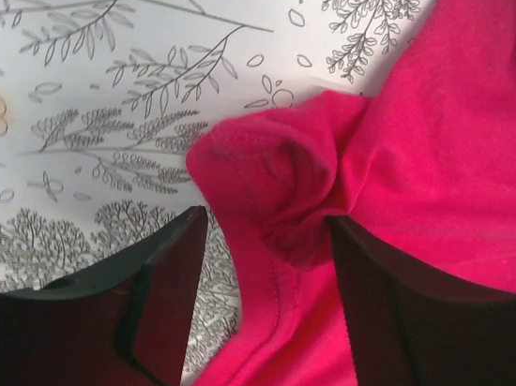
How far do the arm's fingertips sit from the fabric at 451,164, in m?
0.078 m

